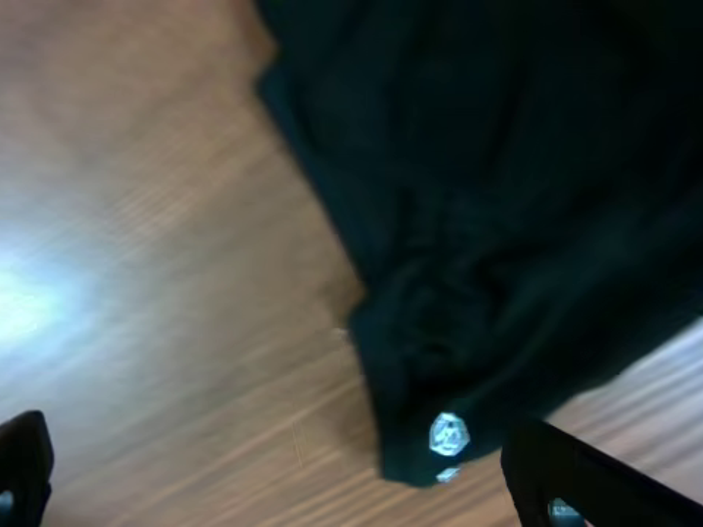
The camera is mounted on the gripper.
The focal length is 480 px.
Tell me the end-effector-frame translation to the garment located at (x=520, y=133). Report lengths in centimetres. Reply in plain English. Travel 10.6 centimetres to the right, 3.5 centimetres up and 15.0 centimetres forward.
